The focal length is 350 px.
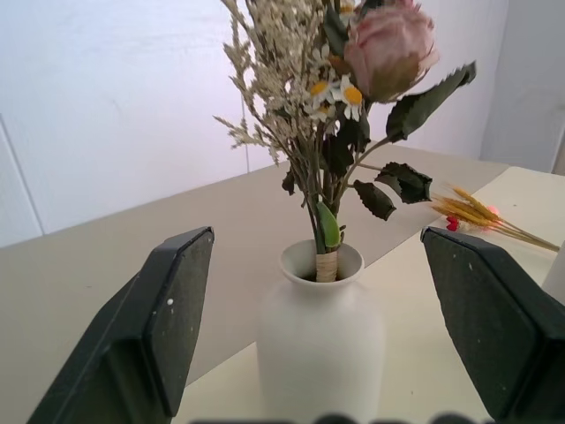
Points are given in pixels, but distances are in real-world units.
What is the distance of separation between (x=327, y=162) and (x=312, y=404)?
13.5 cm

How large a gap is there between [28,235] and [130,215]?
14.5 centimetres

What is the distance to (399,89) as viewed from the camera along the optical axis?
0.15m

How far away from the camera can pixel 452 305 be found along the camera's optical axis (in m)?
0.09

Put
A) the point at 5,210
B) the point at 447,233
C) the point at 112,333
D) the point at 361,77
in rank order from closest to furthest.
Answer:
the point at 112,333 → the point at 447,233 → the point at 361,77 → the point at 5,210

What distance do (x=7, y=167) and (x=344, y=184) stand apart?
0.50 metres

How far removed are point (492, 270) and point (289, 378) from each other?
0.15 meters

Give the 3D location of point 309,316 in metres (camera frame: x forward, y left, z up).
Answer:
(0.184, -0.014, -0.054)

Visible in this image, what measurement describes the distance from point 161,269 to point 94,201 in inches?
21.88

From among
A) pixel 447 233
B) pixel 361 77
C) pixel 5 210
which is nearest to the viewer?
pixel 447 233

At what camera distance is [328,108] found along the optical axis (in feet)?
0.50

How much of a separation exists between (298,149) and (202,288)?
9.9 cm

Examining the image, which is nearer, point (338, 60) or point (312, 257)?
point (338, 60)

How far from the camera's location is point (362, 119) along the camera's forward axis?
0.16m

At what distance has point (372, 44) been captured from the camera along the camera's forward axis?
0.14m

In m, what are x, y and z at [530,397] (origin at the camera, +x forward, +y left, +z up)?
(0.064, -0.046, -0.034)

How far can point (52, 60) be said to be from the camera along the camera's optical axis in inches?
18.19

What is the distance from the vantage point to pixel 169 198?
25.51 inches

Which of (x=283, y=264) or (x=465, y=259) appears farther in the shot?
(x=283, y=264)

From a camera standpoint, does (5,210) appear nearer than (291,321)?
No

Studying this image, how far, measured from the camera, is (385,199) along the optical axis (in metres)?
0.16

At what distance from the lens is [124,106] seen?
1.781ft

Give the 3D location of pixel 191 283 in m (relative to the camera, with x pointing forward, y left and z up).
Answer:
(0.083, 0.022, -0.016)
